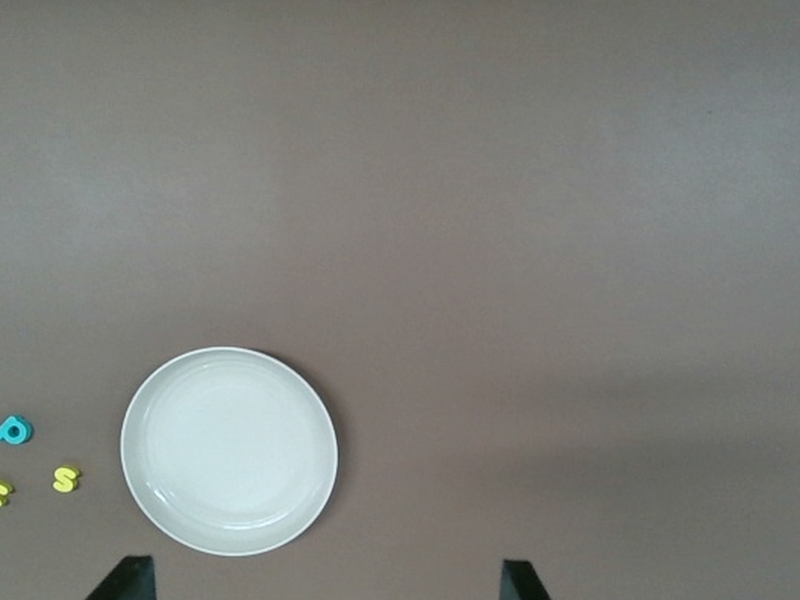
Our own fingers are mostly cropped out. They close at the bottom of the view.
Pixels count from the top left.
(1) Find the depth of the empty beige plate at 231,450. Tell me briefly.
Solution: Its depth is about 55.2 centimetres.
(2) Which side would I find the empty beige plate at 231,450 on relative to my fingers, left or right? Tell me briefly.
Solution: Confirmed: left.
